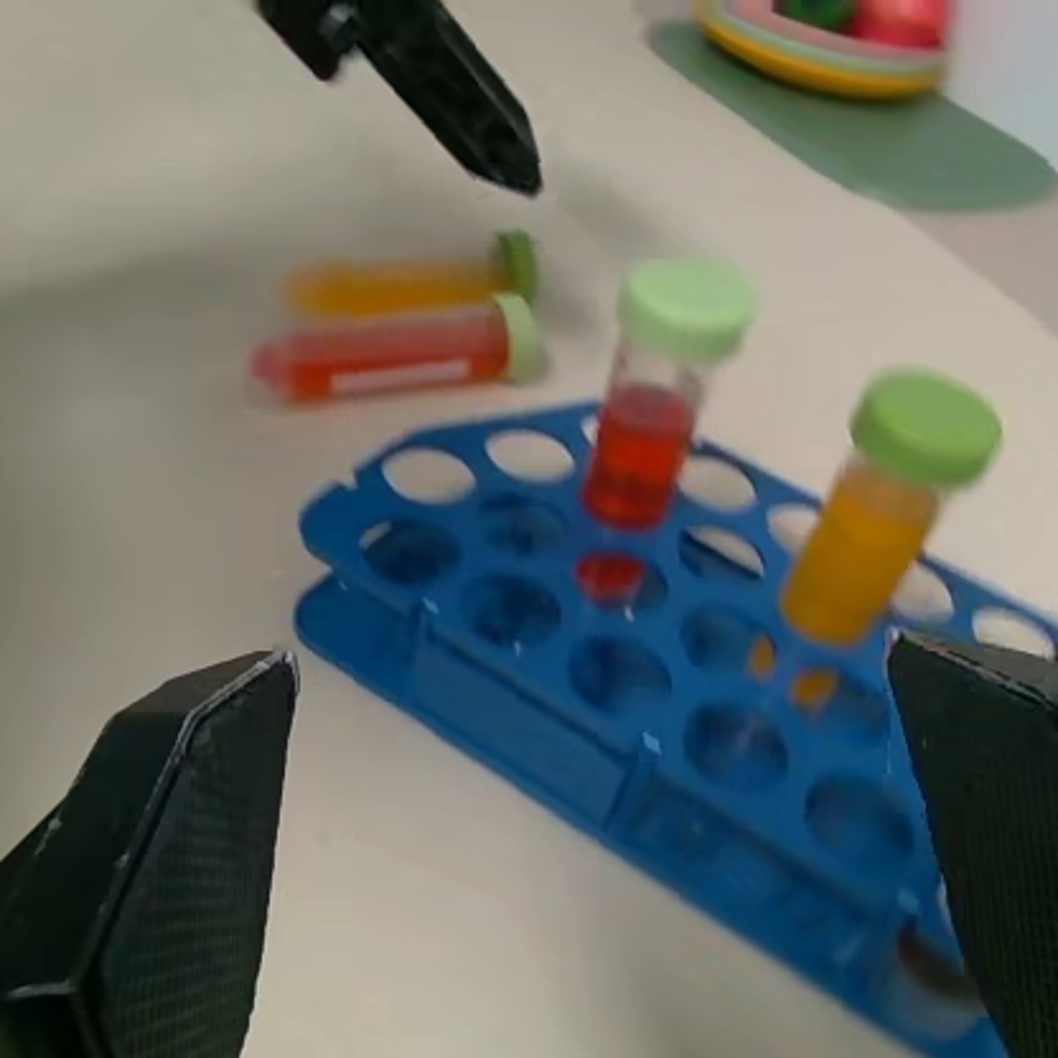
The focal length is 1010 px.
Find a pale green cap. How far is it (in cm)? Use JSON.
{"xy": [687, 311], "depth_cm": 24.8}
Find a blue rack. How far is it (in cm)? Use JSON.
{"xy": [621, 710], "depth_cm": 26.0}
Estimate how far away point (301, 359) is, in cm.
36.5
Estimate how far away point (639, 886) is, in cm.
26.7
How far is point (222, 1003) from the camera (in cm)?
7.6
